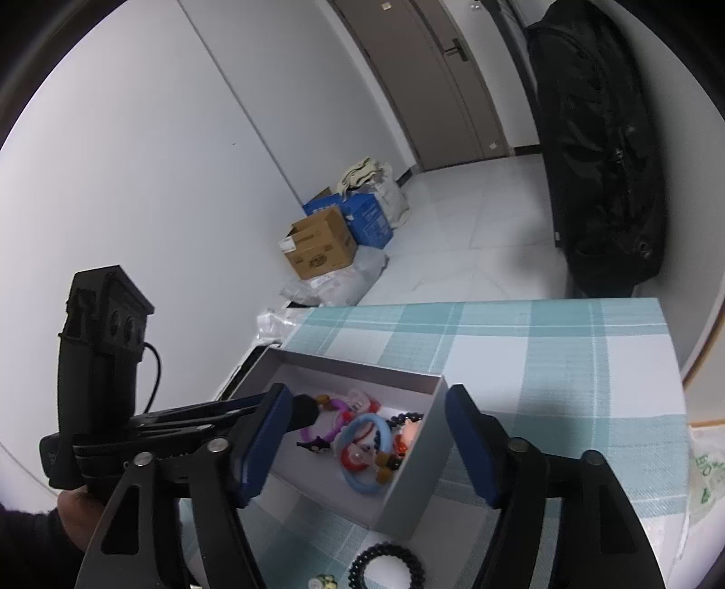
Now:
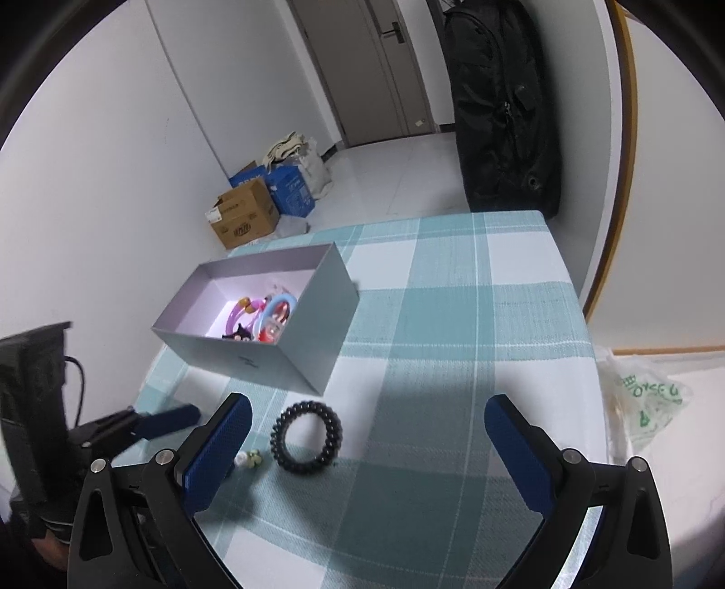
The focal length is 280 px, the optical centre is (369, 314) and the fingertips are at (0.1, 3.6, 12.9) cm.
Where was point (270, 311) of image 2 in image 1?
[354, 428]
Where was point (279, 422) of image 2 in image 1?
[359, 560]
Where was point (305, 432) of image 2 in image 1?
[387, 573]
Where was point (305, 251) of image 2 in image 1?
[403, 372]
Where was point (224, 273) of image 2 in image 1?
[300, 363]
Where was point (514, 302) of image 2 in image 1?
[629, 444]
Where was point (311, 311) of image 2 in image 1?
[413, 474]
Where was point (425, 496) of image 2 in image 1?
out of view
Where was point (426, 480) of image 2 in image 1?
out of view
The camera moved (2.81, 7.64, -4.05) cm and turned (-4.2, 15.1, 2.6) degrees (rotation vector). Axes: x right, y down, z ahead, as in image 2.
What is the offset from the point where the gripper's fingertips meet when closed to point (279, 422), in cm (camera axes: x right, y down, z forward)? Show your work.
Match in image 1: (359, 560)
Lens distortion: too large to triangulate
Depth ≈ 17.6 cm
Right of the camera ≈ -6.2 cm
Down from the camera ≈ 7.4 cm
From the fingertips = (right, down, depth) - fingertips = (-6.2, 7.4, 17.6) - (0.1, 3.6, 12.9) = (-6.3, 3.8, 4.7) cm
Between the fingers? no
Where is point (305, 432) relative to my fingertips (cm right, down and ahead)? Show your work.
Match in image 1: (387, 573)
Lens distortion: too large to triangulate
Depth ≈ 17.3 cm
Right of the camera ≈ -4.3 cm
Down from the camera ≈ 7.9 cm
From the fingertips = (right, down, depth) - fingertips = (-4.3, 7.9, 17.3) - (0.1, 3.6, 12.9) = (-4.4, 4.3, 4.4) cm
Between the fingers? no
